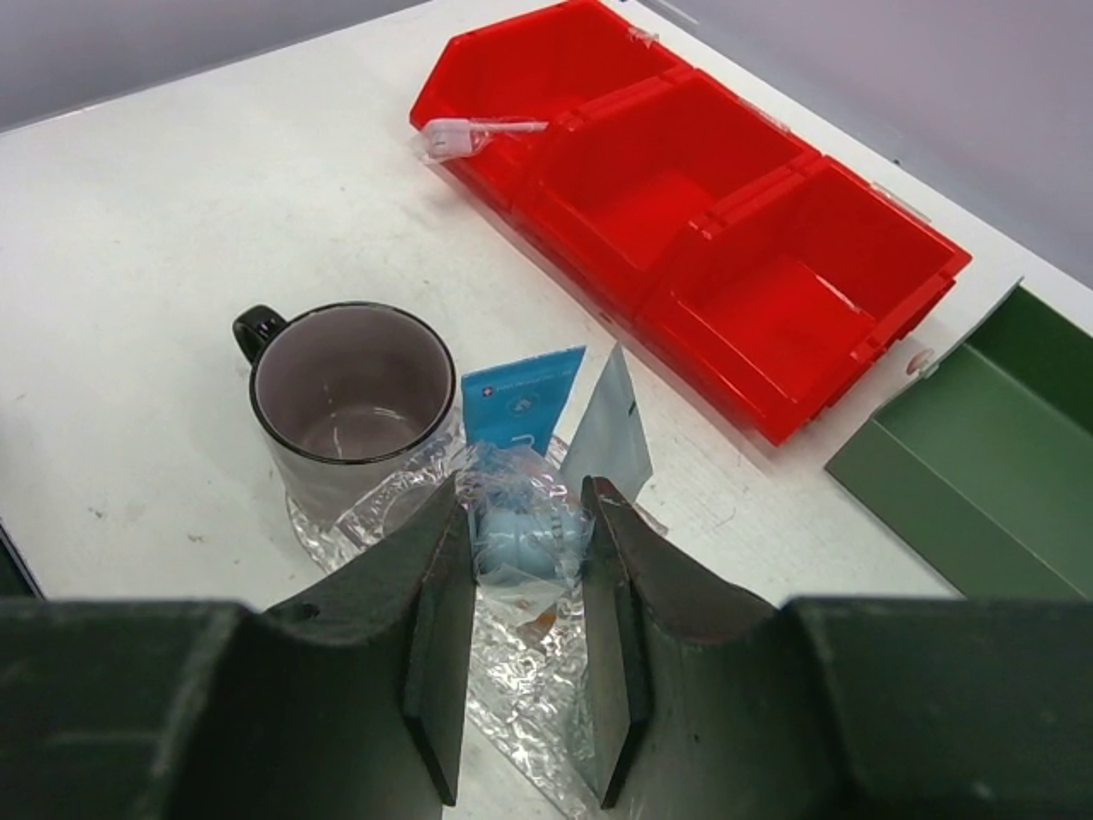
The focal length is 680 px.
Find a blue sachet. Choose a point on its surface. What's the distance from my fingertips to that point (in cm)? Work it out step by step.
Where the fingertips would meet: at (529, 492), depth ≈ 14.9 cm
Blue sachet: at (518, 397), depth ≈ 24.0 cm
Ahead = object depth - fingertip depth = 24.0 - 14.9 = 9.1 cm
Right of the fingertips ≈ -0.6 cm
Down from the fingertips ≈ -2.2 cm
Total distance = √(ahead² + right² + down²) = √(9.1² + (-0.6)² + (-2.2)²) = 9.4 cm
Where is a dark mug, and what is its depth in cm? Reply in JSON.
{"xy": [352, 390], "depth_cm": 36.3}
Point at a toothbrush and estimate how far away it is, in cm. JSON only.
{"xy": [521, 544], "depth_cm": 12.5}
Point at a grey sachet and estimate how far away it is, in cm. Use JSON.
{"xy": [608, 433], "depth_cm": 22.1}
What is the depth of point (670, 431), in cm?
41.3
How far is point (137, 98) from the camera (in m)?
0.53
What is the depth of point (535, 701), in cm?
31.5
